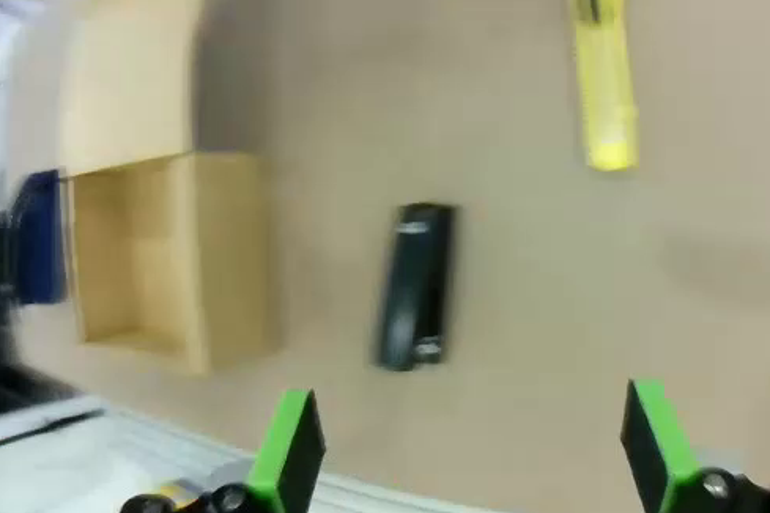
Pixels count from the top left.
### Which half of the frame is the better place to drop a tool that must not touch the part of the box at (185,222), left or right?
Right.

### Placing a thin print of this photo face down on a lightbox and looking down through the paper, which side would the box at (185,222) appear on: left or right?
Right.

